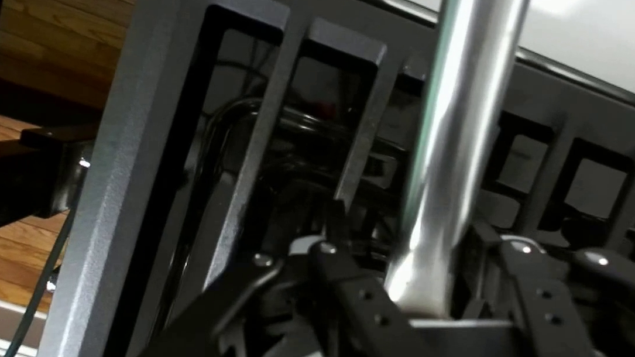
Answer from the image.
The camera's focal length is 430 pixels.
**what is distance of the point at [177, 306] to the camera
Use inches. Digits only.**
10.7

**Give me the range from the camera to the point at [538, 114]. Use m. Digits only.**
0.228

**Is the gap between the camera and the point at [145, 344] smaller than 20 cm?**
No

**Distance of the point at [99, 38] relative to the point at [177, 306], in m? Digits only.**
1.083

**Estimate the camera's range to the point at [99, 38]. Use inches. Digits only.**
44.5

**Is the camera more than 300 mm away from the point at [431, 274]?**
No

